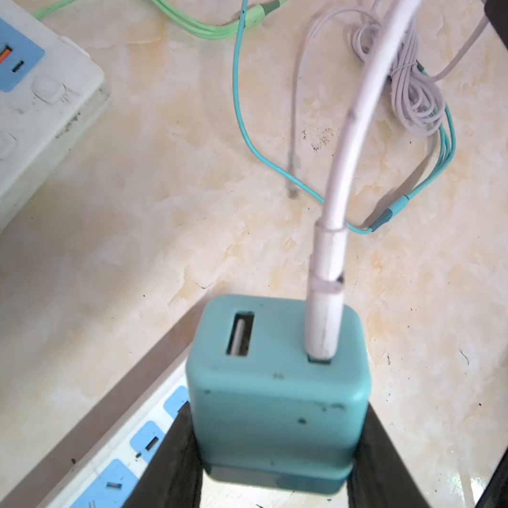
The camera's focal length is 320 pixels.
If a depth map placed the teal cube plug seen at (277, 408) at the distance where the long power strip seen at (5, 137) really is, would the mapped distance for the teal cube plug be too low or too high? Too high.
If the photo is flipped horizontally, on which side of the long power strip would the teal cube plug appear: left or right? Left.
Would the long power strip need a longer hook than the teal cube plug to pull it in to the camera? Yes.
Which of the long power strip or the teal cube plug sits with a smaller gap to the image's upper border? The long power strip.
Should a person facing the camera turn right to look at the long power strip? Yes.
